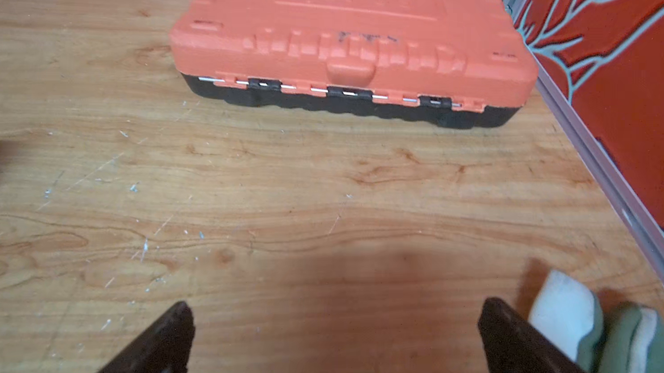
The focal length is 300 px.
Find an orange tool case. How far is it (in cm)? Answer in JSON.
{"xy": [348, 23], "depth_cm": 23.4}
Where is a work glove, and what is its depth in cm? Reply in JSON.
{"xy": [612, 338], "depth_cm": 14.7}
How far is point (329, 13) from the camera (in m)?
0.24
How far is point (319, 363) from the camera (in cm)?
14.7
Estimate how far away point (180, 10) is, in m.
0.34
